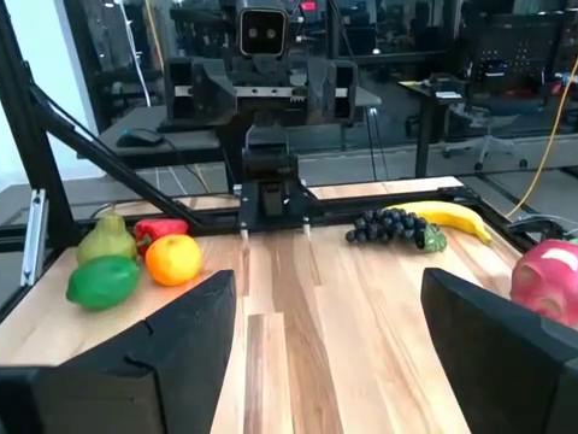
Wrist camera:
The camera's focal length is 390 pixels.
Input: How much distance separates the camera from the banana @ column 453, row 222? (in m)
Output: 0.64 m.
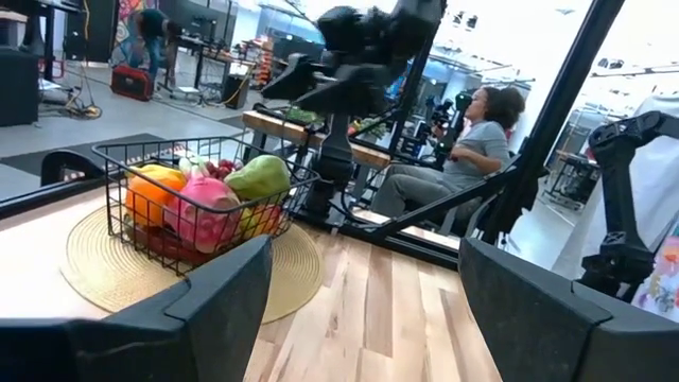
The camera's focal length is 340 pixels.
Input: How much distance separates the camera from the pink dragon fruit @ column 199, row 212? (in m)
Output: 0.40 m.
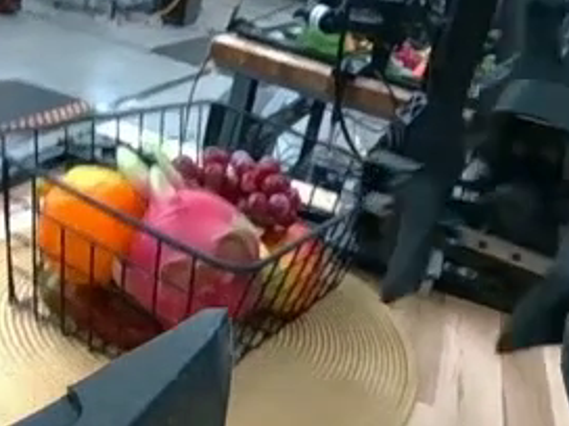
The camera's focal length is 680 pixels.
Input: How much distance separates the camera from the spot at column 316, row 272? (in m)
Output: 0.59 m.
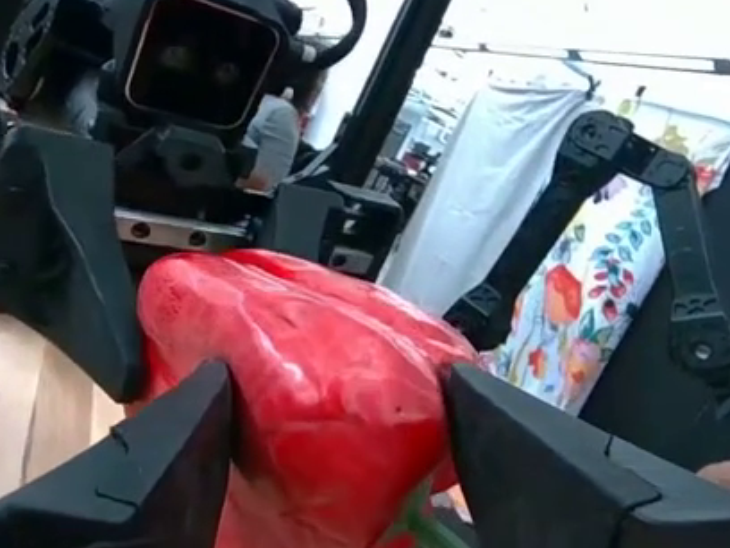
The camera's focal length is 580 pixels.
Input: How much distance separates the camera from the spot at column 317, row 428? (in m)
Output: 0.09 m.
